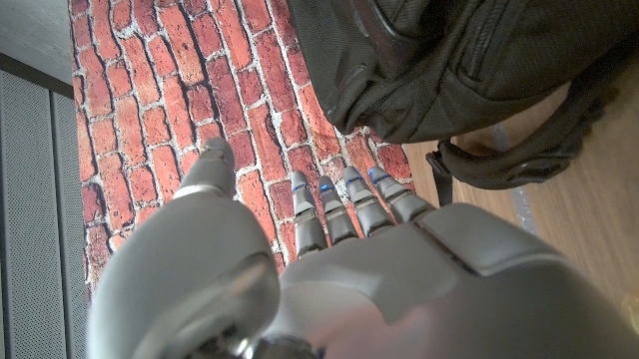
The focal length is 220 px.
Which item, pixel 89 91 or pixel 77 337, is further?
pixel 77 337

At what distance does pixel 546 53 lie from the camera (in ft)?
0.308

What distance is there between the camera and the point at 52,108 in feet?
3.822

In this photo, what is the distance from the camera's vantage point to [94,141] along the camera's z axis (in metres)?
0.582

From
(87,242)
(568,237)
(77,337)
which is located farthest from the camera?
(77,337)

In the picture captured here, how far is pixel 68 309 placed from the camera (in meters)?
1.075

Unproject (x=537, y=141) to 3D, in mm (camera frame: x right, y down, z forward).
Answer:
(153, -28, 152)

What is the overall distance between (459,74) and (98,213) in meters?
0.772

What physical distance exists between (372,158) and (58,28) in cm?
145.1

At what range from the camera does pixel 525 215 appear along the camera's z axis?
0.230 metres

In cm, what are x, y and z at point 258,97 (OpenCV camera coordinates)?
(-14.2, -20.5, 56.3)

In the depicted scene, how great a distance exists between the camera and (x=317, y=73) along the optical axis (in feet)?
0.847

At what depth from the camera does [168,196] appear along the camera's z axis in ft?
1.853

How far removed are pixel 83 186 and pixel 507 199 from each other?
869 mm

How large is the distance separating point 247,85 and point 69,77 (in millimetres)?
1390

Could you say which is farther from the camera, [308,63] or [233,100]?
[233,100]

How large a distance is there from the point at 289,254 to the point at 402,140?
15.70 inches

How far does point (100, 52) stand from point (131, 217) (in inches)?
16.88

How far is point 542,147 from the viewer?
6.04 inches

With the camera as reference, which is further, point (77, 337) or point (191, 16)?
point (77, 337)

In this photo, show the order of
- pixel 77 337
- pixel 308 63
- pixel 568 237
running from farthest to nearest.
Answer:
pixel 77 337 > pixel 308 63 > pixel 568 237

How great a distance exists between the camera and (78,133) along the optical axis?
59.0cm

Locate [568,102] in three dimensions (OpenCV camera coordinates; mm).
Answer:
(153, -46, 133)
